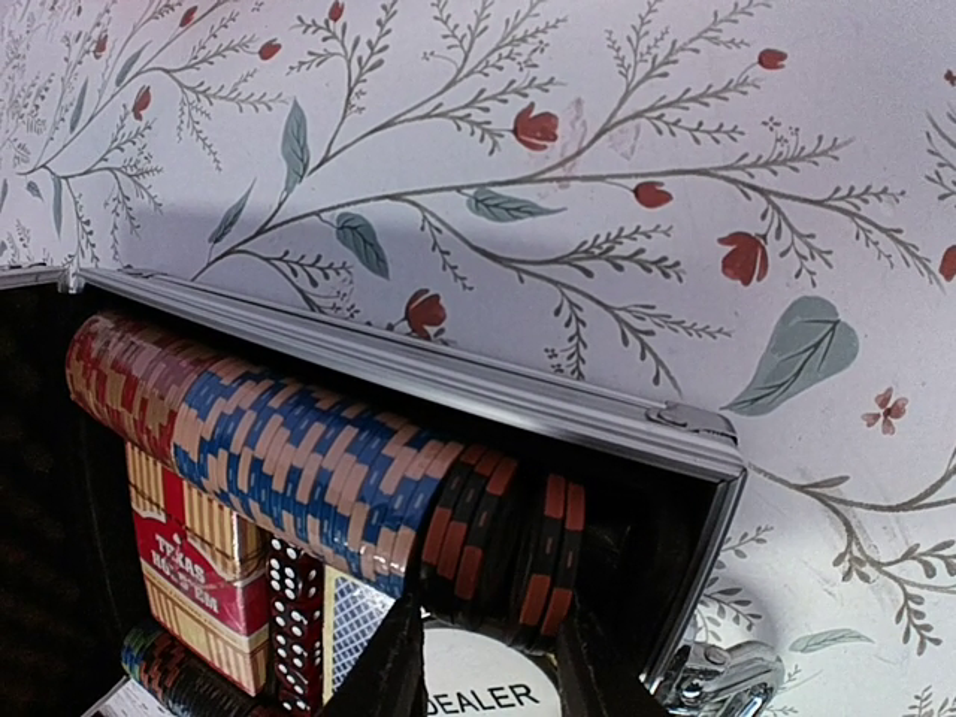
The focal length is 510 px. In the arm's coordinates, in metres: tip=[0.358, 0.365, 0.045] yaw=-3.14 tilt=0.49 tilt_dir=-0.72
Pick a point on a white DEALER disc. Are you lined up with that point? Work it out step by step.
White DEALER disc: pixel (475, 675)
Going straight down, the gripper lands at: (487, 616)
Gap right in the picture ≈ -0.005 m
Gap up in the picture ≈ -0.024 m
Picture right, in the arm's axes = (cos(yaw), sin(yaw)) = (cos(-3.14), sin(-3.14)) = (-1.000, -0.002)
Picture up, in the arm's axes = (-sin(yaw), cos(yaw)) = (0.002, -1.000)
Move = gap right × picture right + gap up × picture up = -0.005 × (-1.000, -0.002) + (-0.024) × (0.002, -1.000) = (0.005, 0.024) m
New position = tip + move = (0.358, 0.365) + (0.005, 0.024) = (0.363, 0.389) m
Length of the move = √(0.005² + 0.024²) = 0.025 m
Lined up (within 0.02 m)? 0.025 ≥ 0.02, so no
